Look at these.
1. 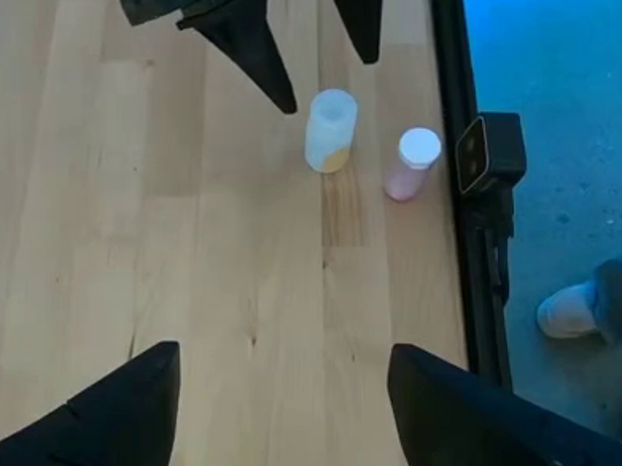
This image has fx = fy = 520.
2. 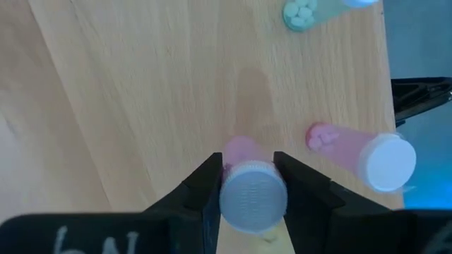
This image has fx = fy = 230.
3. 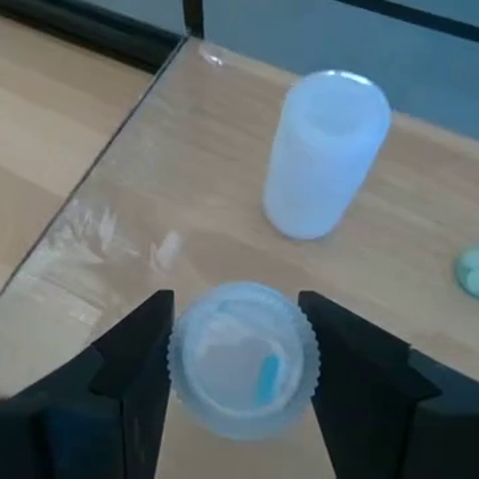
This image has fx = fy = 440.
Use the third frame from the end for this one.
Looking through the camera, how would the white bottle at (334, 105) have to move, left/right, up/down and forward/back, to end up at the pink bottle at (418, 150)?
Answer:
5.1 centimeters right; 3.4 centimeters down; 1.5 centimeters back
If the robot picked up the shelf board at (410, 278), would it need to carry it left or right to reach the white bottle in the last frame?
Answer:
left
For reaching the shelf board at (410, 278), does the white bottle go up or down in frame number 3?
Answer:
down
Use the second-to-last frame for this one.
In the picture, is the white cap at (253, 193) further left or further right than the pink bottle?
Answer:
left
